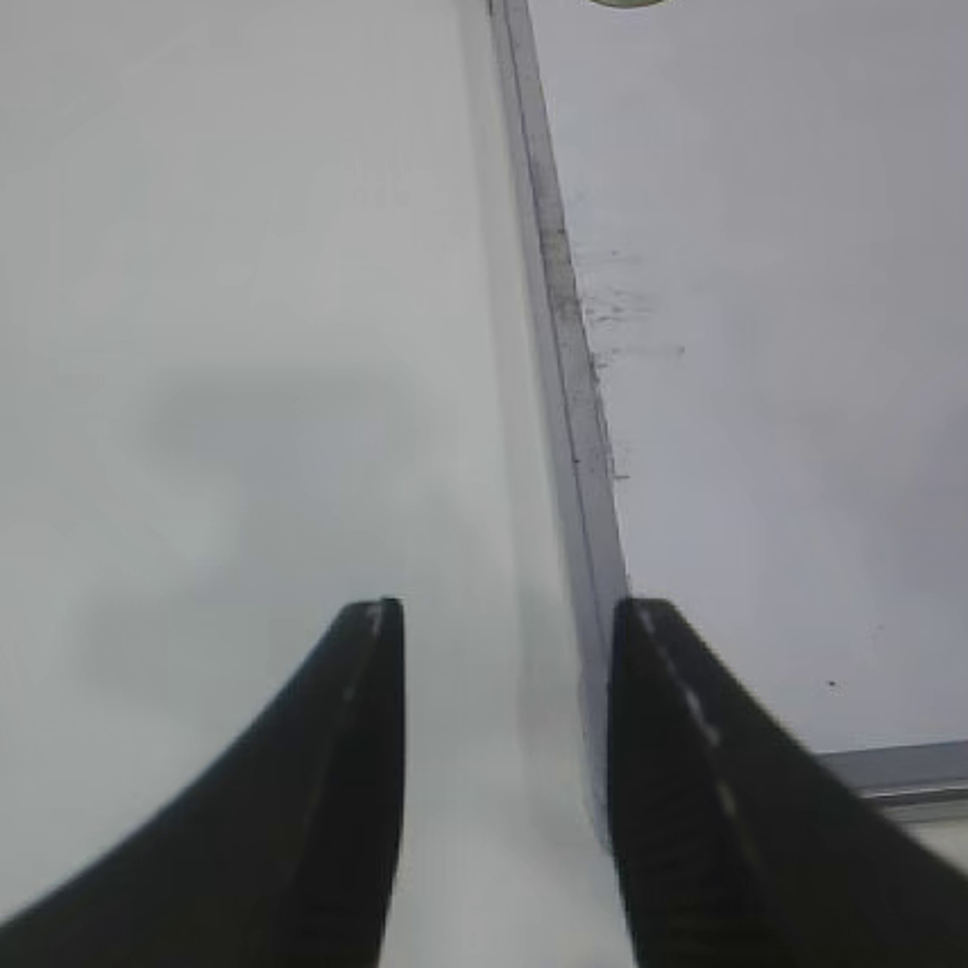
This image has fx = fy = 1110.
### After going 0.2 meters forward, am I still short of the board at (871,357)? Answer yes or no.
yes

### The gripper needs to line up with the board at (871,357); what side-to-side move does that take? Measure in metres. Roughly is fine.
That's 0.13 meters to the right.

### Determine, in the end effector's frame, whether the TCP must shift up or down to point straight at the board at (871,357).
Move down.

